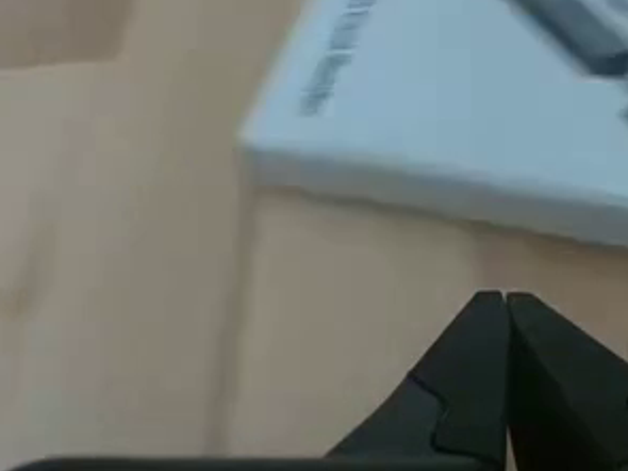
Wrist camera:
Is the packet at pixel (575, 77) less than 80 millimetres out from the lens?
A: Yes B: No
B

The spot at pixel (228, 469): more than 70 millimetres from the lens or not?
A: No B: Yes
A

Which one is more in the foreground, the spot at pixel (147, 177) or the spot at pixel (299, 391)?
A: the spot at pixel (147, 177) B: the spot at pixel (299, 391)
B

I'd like the distance from the camera to the spot at pixel (575, 261).
A: 60 millimetres B: 126 millimetres C: 29 millimetres
B

Estimate, in the real 3D scene, the distance from the spot at pixel (169, 448) to the packet at pixel (575, 77).
A: 147 millimetres B: 99 millimetres C: 67 millimetres
B

I'd like to know the distance between the spot at pixel (501, 252) and the spot at pixel (228, 469).
A: 313 millimetres B: 101 millimetres C: 178 millimetres
B

So how far away from us is the spot at pixel (169, 448) in this picture?
A: 61 millimetres B: 127 millimetres
B

